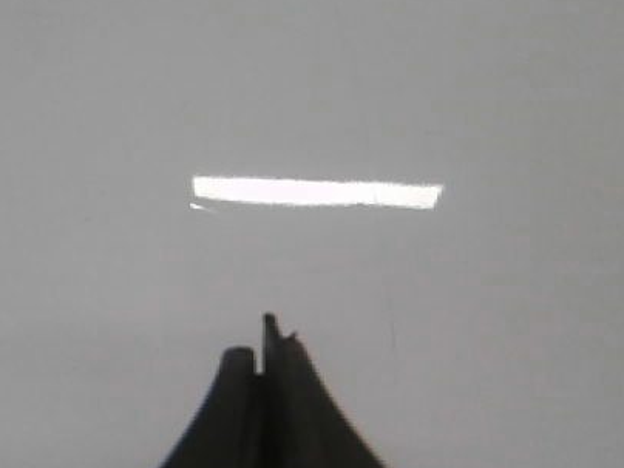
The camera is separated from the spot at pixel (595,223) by 0.375 m.
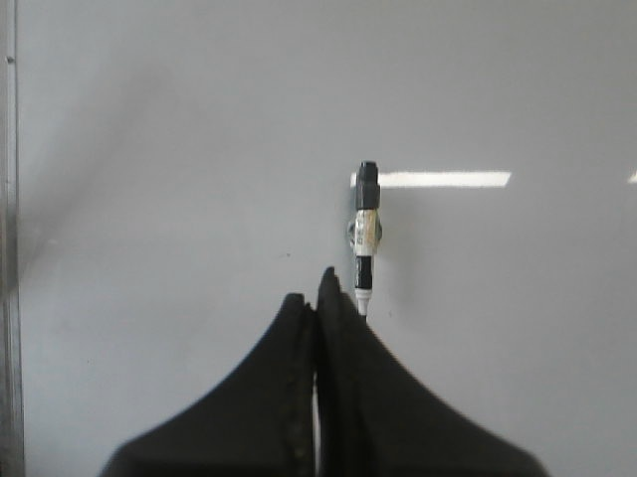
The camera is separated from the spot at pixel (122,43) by 0.429 m.
